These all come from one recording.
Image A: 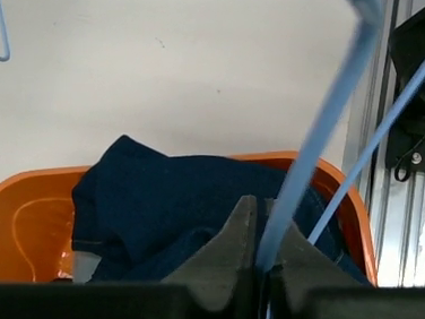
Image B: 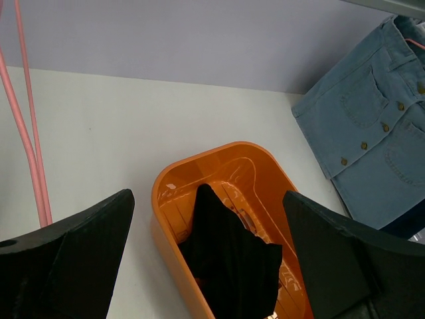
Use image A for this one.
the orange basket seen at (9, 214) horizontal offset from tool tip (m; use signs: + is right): -0.27
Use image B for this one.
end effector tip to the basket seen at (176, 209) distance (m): 0.43
